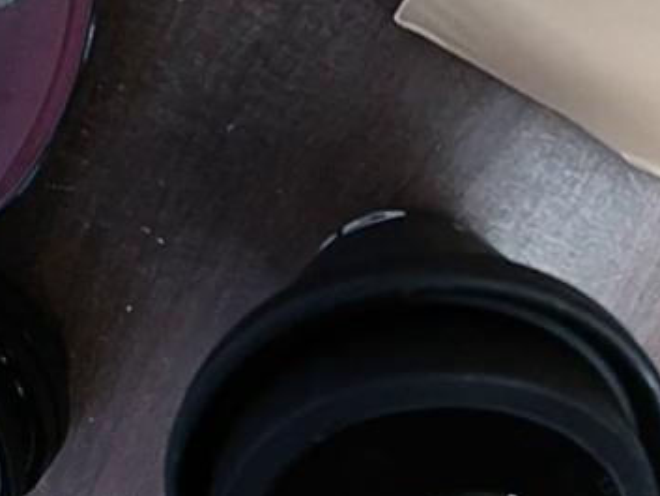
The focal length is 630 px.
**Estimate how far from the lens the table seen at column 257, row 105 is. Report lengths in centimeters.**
It's 18.8 centimeters away.

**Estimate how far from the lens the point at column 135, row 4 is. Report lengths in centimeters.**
It's 18.3 centimeters away.

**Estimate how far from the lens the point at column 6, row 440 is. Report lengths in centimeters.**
It's 16.4 centimeters away.

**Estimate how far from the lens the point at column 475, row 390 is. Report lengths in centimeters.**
It's 8.0 centimeters away.

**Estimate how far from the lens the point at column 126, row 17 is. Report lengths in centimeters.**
It's 18.4 centimeters away.

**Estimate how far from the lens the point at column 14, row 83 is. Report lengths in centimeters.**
It's 18.3 centimeters away.

